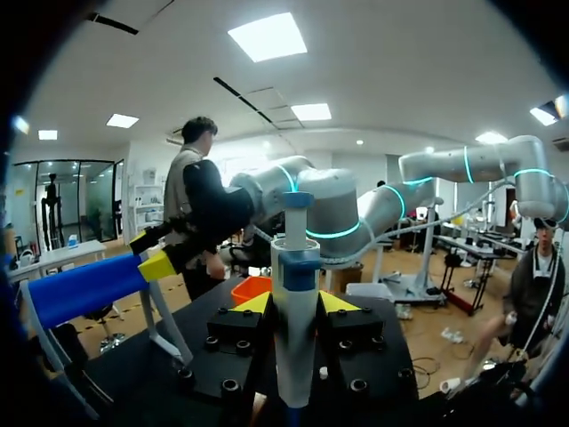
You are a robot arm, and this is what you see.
Operator: Judging from the image, how far is the pipette at (295, 294) from the point at (275, 130) (m)?
Robot: My estimate is 4.16 m.
Operator: What's the range from the camera to the pipette at (295, 294) (m)?
Robot: 0.09 m.
Operator: Estimate depth: the point at (335, 150). I need it in m.
Robot: Approximately 4.91 m.
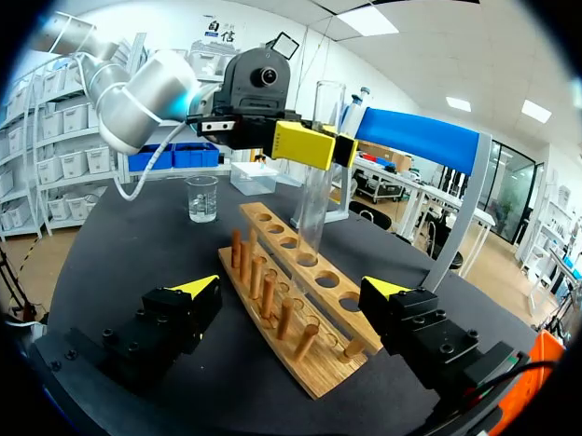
Operator: Judging from the image, how far is the white box at (253, 175) from the point at (353, 152) (m)?
Robot: My estimate is 0.42 m.
Operator: What's the range from the camera to the tube at (318, 198) (m)?
Robot: 0.15 m.
Operator: Estimate depth: the point at (353, 152). I need it in m.
Robot: Approximately 0.13 m.
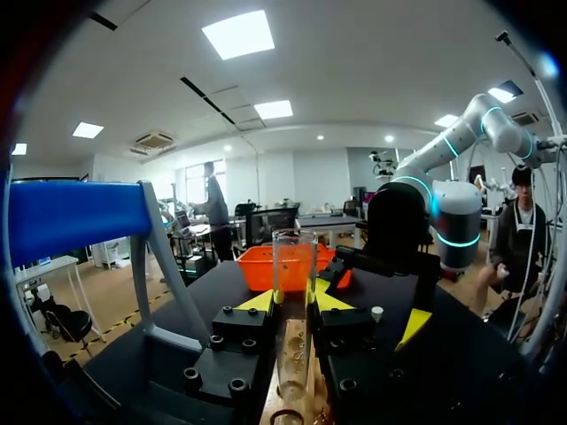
Operator: Judging from the image, how far is the point at (380, 123) from the test tube at (294, 257) (m)?
Robot: My estimate is 4.39 m.
Operator: What's the range from the camera to the point at (153, 300) (m)?
Robot: 1.62 m.
Operator: Estimate depth: the test tube at (294, 257). I need it in m.
Robot: Approximately 0.08 m.
